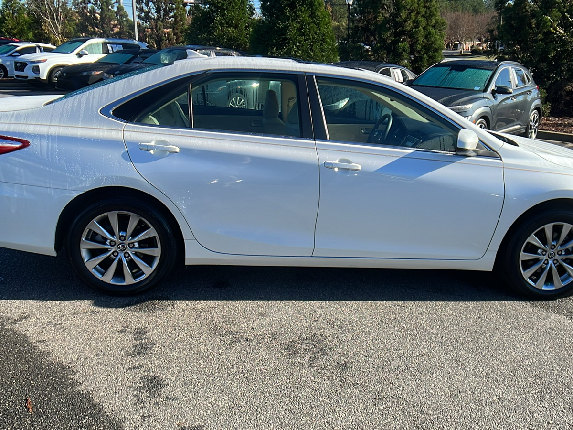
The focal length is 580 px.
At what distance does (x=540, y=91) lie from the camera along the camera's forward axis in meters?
15.4

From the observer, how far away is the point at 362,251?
13.7 ft

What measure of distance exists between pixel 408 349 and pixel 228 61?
237cm

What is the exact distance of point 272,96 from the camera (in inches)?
166

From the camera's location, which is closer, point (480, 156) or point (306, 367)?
point (306, 367)

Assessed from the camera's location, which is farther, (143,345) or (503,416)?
(143,345)

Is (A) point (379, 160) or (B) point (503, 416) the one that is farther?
(A) point (379, 160)

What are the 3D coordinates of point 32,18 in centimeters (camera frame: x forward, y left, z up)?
(3892, 1673, 1294)

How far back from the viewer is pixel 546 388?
326 centimetres

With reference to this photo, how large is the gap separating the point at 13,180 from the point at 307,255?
2.05 metres

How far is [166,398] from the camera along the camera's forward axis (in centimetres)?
308

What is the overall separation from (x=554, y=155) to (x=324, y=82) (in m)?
1.94

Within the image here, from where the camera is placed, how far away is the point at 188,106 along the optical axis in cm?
411

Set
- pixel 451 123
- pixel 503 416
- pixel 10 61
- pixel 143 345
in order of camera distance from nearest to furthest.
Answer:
pixel 503 416 < pixel 143 345 < pixel 451 123 < pixel 10 61

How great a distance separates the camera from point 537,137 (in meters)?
13.1

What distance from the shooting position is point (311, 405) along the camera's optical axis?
304 centimetres

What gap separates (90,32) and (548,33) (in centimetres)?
6867

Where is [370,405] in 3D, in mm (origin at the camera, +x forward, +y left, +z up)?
(3052, -443, -1006)

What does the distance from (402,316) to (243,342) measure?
117cm

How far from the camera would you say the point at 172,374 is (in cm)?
329

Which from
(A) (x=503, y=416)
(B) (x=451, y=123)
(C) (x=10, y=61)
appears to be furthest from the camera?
(C) (x=10, y=61)

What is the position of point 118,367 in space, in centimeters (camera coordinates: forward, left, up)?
(335, 96, -87)

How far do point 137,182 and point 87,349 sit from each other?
112 centimetres
